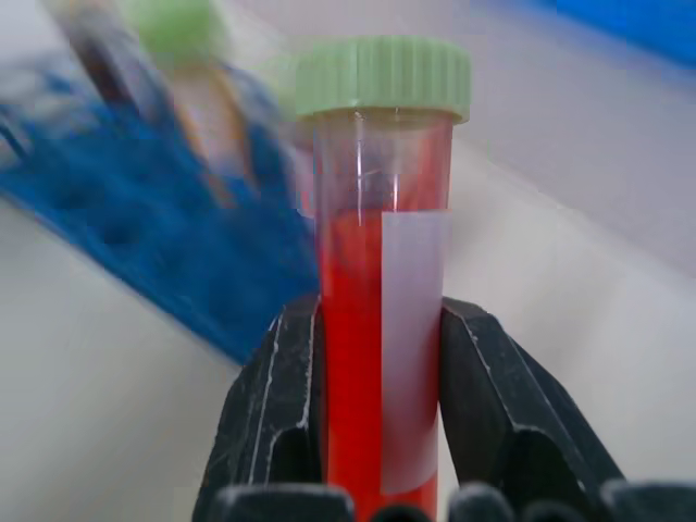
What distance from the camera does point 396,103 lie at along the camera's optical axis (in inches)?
2.84

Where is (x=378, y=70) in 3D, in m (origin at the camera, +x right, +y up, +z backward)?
(0.006, 0.032, -0.071)

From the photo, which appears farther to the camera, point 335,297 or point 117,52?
point 117,52

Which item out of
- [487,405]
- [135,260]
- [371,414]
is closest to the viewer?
[487,405]

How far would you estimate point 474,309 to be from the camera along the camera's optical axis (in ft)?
0.275

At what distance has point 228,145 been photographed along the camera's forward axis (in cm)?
22.4

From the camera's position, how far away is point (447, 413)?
0.273ft

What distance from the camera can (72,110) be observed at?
0.237 m

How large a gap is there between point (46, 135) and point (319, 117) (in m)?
0.222

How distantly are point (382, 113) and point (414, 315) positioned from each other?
3.7 cm

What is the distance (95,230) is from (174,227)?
0.038m

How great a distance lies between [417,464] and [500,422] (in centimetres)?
3.5

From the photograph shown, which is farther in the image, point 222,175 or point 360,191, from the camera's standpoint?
point 222,175

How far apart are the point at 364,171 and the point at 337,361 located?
0.037 metres

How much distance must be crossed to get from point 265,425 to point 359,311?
0.029 m

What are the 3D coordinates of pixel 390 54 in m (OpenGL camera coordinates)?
(0.008, 0.034, -0.071)

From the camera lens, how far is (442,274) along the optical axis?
85 mm

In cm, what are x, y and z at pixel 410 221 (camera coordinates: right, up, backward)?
(1.2, 0.7, -7.8)

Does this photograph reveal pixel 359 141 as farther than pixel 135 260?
No

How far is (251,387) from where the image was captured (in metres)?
0.065

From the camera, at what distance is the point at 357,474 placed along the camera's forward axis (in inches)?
3.48

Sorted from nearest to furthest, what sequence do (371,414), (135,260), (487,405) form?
(487,405), (371,414), (135,260)

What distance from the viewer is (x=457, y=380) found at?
0.078m
